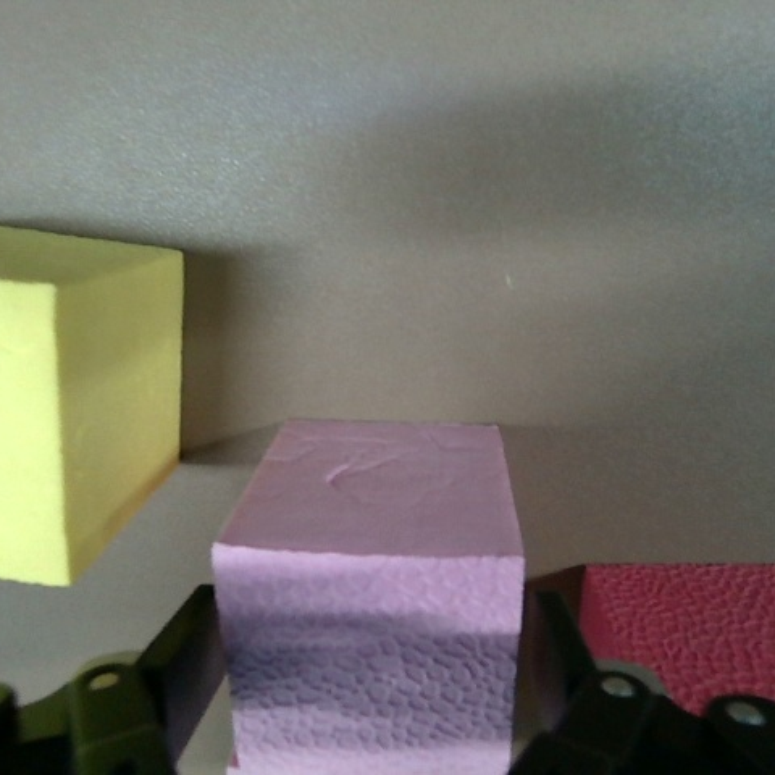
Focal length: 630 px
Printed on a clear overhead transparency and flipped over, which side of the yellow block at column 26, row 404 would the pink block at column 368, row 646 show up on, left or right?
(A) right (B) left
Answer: (B)
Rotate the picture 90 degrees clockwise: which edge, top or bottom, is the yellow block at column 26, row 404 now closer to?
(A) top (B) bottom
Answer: (A)
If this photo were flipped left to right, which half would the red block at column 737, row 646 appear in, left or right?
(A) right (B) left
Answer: (B)
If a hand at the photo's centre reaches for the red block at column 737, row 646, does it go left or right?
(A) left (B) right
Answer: (B)
